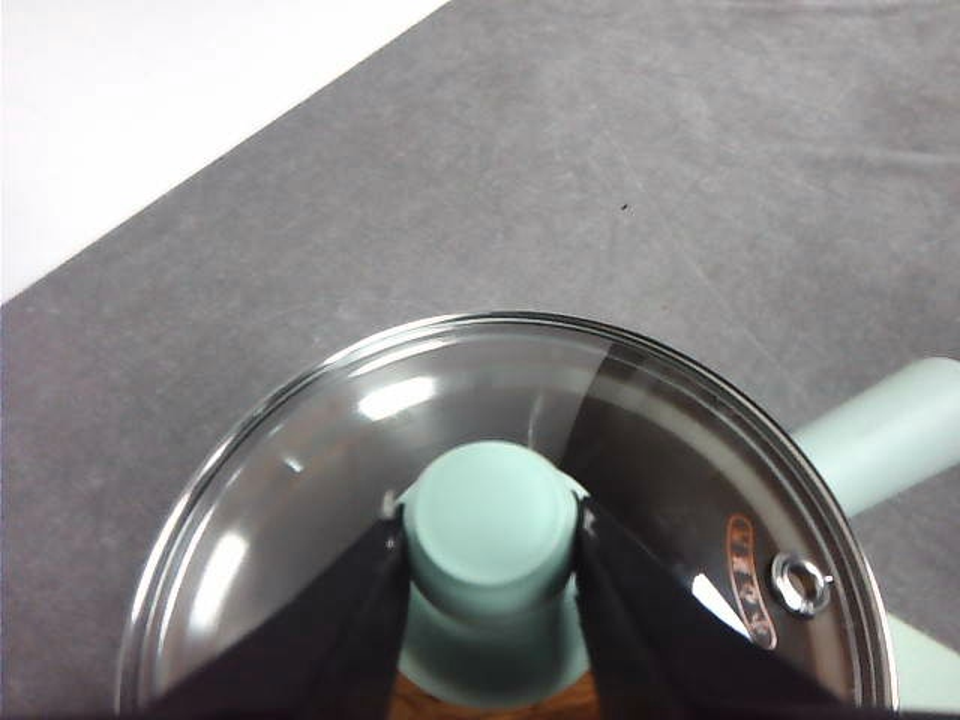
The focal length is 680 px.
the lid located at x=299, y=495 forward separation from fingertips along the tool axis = 5.0 centimetres.
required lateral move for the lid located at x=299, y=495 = Left.
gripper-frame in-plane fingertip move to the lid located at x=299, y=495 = 5.1 centimetres to the left, 2.5 centimetres down.
